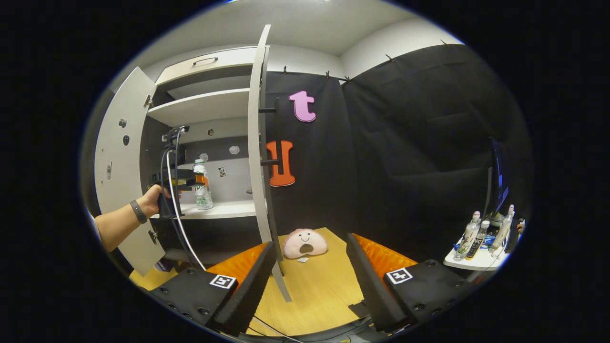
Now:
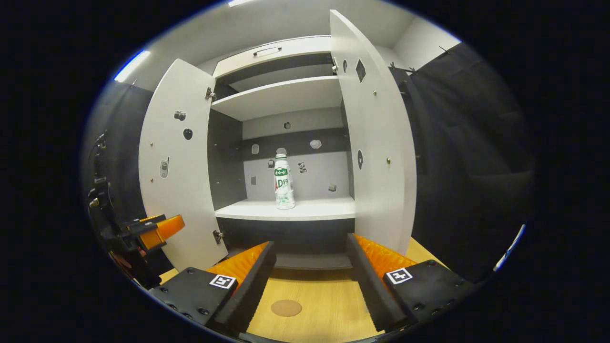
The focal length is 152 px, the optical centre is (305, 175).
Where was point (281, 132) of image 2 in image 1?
[205, 138]
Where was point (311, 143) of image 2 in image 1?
[231, 149]
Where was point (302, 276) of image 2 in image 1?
hidden
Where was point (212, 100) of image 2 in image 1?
[149, 107]
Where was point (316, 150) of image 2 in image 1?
[234, 156]
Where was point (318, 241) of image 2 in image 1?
[240, 241]
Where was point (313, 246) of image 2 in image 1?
[236, 246]
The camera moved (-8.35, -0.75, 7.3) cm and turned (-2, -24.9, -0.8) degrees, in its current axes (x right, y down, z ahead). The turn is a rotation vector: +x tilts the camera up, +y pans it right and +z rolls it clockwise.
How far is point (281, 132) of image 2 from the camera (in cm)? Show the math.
Same point in image 1: (205, 138)
Lens distortion: too large to triangulate
Depth ≈ 67.4 cm
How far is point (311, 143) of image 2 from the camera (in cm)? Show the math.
Same point in image 1: (231, 149)
Lens distortion: too large to triangulate
Depth ≈ 65.9 cm
